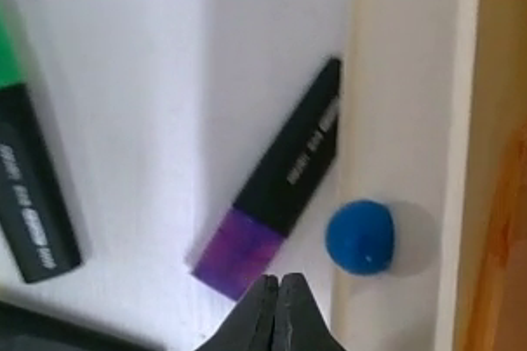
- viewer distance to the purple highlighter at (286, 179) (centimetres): 27
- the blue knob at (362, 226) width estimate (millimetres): 17
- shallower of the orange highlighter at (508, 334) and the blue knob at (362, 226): blue knob
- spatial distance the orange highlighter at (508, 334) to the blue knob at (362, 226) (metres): 0.07
